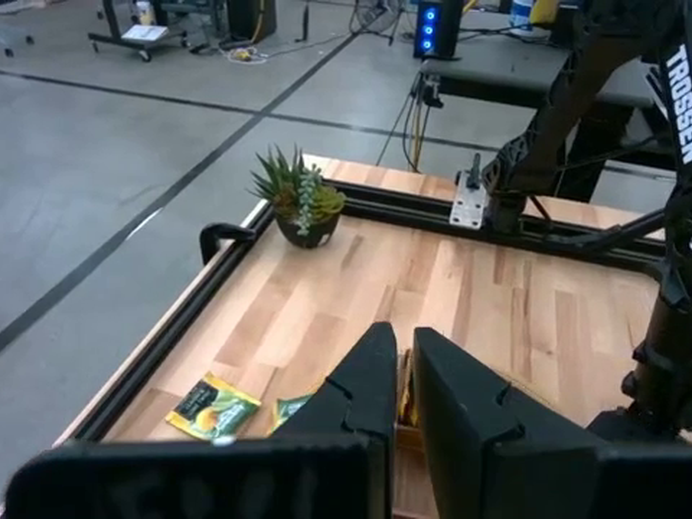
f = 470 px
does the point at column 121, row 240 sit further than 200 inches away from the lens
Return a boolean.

false

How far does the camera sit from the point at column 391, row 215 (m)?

0.771 meters

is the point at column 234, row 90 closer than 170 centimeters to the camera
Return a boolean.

false

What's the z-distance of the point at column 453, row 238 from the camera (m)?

0.746 meters

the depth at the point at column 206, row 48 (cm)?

419.4 centimeters

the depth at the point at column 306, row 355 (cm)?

55.8 centimeters

